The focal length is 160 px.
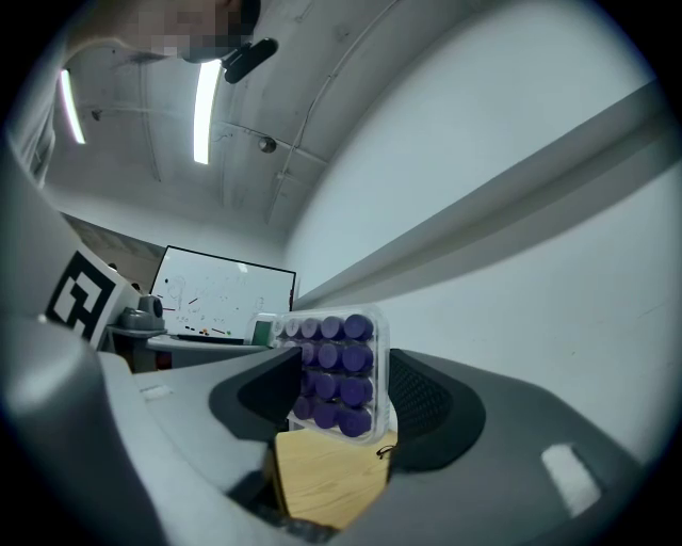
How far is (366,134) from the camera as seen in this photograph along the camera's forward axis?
39.90 inches

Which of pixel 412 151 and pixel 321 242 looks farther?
pixel 321 242

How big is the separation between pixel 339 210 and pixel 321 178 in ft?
3.368

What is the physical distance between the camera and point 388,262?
71.3 centimetres

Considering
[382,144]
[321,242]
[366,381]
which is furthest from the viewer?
[321,242]

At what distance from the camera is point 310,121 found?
4.155 ft

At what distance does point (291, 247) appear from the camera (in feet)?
7.072

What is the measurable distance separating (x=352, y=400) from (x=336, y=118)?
1.971 meters

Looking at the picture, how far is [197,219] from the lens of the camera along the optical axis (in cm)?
207.5

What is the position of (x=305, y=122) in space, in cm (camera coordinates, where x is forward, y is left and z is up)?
(121.6, 38.1, 142.3)

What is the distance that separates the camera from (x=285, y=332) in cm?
11.4

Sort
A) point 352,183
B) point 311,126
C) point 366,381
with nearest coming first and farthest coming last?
point 366,381, point 352,183, point 311,126

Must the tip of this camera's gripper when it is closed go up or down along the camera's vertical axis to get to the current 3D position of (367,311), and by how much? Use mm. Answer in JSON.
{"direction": "up", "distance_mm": 25}

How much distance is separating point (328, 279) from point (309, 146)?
158.2cm

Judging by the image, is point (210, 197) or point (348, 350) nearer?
point (348, 350)

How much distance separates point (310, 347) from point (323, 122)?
1.950 m

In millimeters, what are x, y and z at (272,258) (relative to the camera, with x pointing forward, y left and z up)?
(2573, 1223, 164)

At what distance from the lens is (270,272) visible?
129.0cm

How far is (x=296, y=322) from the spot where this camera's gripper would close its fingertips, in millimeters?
31

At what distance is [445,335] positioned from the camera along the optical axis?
17.71 inches

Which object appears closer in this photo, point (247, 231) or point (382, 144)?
point (382, 144)

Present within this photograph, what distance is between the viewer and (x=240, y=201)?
7.998ft

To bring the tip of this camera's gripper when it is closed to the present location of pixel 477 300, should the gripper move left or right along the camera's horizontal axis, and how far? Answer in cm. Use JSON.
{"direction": "right", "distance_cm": 40.7}

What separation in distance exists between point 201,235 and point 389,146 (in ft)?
9.409

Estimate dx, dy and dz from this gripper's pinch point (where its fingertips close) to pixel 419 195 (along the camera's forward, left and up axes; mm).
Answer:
(380, -260, 299)

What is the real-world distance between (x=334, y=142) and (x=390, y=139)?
109.8 centimetres

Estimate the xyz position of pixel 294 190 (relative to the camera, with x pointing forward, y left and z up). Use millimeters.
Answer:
(2108, 713, 1116)
